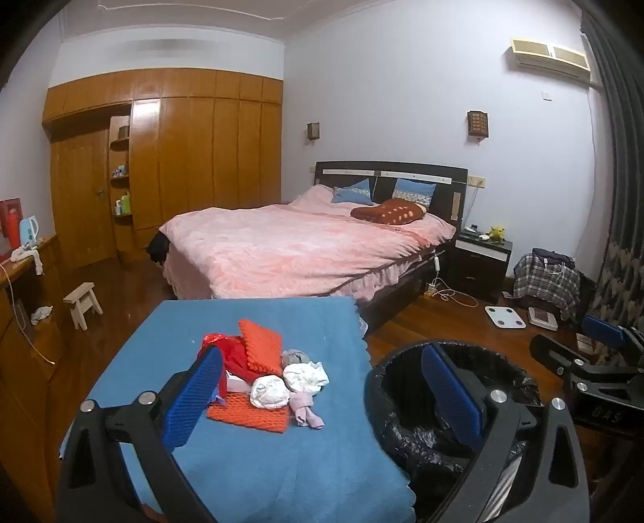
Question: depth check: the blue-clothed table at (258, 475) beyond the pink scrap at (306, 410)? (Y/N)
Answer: N

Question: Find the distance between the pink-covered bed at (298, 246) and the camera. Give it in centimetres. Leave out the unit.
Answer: 112.7

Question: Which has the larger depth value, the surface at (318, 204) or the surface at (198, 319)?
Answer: surface at (318, 204)

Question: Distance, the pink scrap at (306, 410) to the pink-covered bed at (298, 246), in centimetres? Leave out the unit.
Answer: 86.7

